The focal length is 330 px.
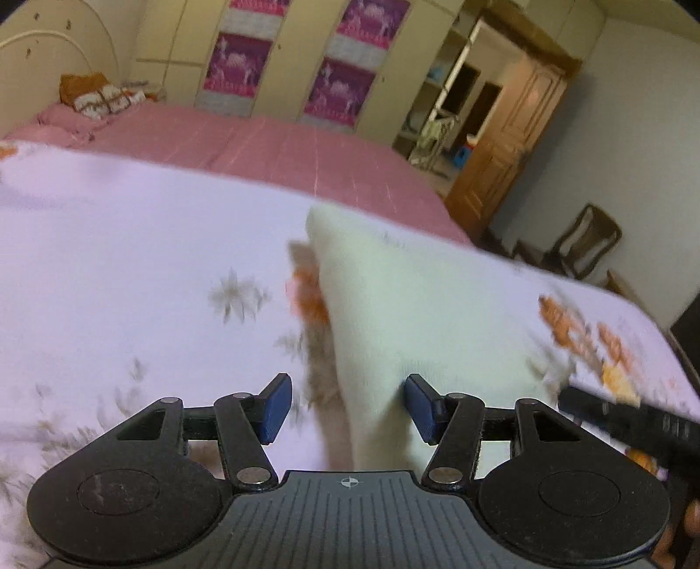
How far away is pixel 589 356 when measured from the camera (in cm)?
39.7

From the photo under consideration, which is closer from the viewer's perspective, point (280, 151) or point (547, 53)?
point (280, 151)

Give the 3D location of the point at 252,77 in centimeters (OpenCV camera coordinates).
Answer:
(-67.3, -155.5, 180.4)

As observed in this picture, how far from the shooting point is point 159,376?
156 millimetres

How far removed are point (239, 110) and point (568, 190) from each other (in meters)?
2.69

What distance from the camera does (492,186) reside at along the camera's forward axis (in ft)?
9.25

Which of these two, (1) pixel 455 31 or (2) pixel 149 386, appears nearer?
(2) pixel 149 386

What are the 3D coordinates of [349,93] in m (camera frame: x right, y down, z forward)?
(0.003, -1.521, 2.043)

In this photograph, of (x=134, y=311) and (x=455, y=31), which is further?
(x=455, y=31)

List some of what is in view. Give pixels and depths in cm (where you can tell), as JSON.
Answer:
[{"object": "wooden door", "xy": [515, 149], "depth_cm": 252.1}, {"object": "flowered sheet", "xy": [131, 262], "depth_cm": 20.2}, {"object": "chair", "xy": [585, 240], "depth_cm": 204.1}, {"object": "pink bedspread", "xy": [262, 145], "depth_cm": 124.3}, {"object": "cream knitted garment", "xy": [415, 306]}]

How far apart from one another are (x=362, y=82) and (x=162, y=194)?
2.29 metres

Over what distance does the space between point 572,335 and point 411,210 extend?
36.79 inches

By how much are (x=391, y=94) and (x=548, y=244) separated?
1777 millimetres

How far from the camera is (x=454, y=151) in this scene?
16.922 ft

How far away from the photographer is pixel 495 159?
9.153 feet

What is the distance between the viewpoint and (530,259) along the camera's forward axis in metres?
2.21

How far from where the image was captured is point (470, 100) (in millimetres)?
4844

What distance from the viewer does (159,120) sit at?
1.23 meters
